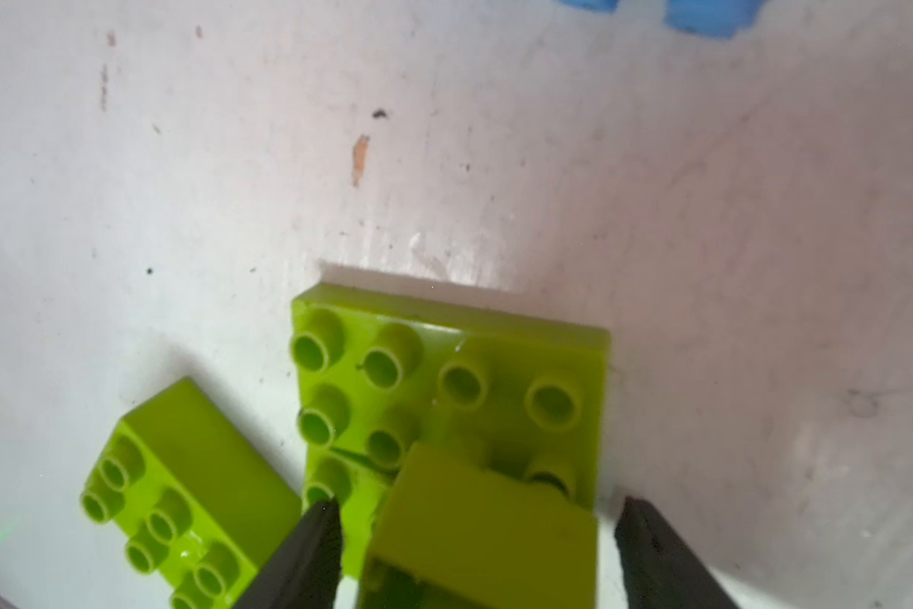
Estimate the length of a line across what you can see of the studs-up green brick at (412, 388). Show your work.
Actual span ≈ 5.9 cm
Edges: (298, 370), (600, 419)
Span in pixels = sqrt((600 - 298)^2 + (419 - 370)^2) = 306 px
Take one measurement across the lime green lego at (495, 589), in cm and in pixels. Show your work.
Actual span ≈ 3.3 cm
Edges: (365, 564), (595, 608)
Span in pixels = sqrt((595 - 365)^2 + (608 - 564)^2) = 234 px
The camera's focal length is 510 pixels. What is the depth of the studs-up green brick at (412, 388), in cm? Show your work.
Depth = focal length * actual span / span in pixels = 510 * 5.9 / 306 = 9.8 cm
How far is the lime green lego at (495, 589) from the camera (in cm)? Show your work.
Depth = focal length * actual span / span in pixels = 510 * 3.3 / 234 = 7.2 cm
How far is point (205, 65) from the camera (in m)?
0.106
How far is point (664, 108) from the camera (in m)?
0.080
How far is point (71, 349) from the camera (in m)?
0.148
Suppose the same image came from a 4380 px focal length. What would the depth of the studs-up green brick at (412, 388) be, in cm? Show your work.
Depth = focal length * actual span / span in pixels = 4380 * 5.9 / 306 = 84.5 cm
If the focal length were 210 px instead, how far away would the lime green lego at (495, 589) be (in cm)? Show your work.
Depth = focal length * actual span / span in pixels = 210 * 3.3 / 234 = 3.0 cm
